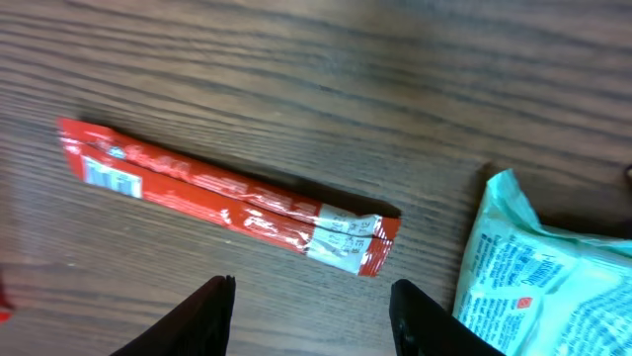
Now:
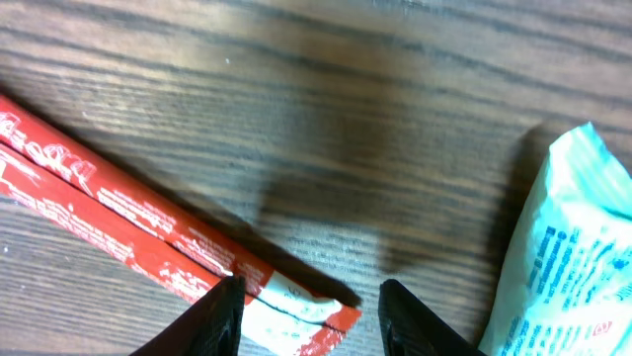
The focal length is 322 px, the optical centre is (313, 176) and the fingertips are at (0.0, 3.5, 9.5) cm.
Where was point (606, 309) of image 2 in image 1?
[525, 289]
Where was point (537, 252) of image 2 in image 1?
[476, 250]
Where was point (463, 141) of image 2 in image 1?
[437, 172]
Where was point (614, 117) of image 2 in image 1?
[544, 159]
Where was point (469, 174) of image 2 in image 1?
[441, 193]
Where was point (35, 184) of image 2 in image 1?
[155, 184]
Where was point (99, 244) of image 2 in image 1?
[197, 214]
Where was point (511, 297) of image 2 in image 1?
[463, 278]
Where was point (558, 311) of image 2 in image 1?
[490, 288]
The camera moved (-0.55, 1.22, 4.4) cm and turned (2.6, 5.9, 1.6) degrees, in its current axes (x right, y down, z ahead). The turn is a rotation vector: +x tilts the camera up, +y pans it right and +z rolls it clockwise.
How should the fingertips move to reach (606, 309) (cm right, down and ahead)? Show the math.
In image 1: (525, 289)
Lens distortion: small
With the camera's turn undone = (525, 289) rotated by (-2.6, -5.9, -1.6) degrees = (486, 293)
Disparity in x = 486 - 606 = -120 px
Pixels from centre = 486 - 313 = 173 px
Depth = (focal length * move right - pixels from centre * move ahead) / disparity = (322 * (-0.55) - 173 * 4.4) / (-120) = (-177.1 - 761.2) / (-120) = -938.3 / (-120) = 7.8 cm
Right of the camera = (x - centre x) * depth / focal length = (606 - 313) * 7.8 / 322 = 7.1 cm
Down from the camera = (y - centre y) * depth / focal length = (309 - 176) * 7.8 / 322 = 3.2 cm
From the fingertips = (right, down, depth) - fingertips = (7.1, 3.2, 7.8) - (0.0, 3.5, 9.5) = (7.1, -0.3, -1.7) cm
Between the fingers? no
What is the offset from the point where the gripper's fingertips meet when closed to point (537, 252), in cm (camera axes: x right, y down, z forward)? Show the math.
In image 1: (476, 250)
Lens distortion: small
With the camera's turn undone = (476, 250) rotated by (-2.6, -5.9, -1.6) degrees = (440, 258)
Disparity in x = 440 - 537 = -97 px
Pixels from centre = 440 - 313 = 127 px
Depth = (focal length * move right - pixels from centre * move ahead) / disparity = (322 * (-0.55) - 127 * 4.4) / (-97) = (-177.1 - 558.8) / (-97) = -735.9 / (-97) = 7.6 cm
Right of the camera = (x - centre x) * depth / focal length = (537 - 313) * 7.6 / 322 = 5.3 cm
Down from the camera = (y - centre y) * depth / focal length = (252 - 176) * 7.6 / 322 = 1.8 cm
From the fingertips = (right, down, depth) - fingertips = (5.3, 1.8, 7.6) - (0.0, 3.5, 9.5) = (5.3, -1.7, -1.9) cm
Between the fingers? no
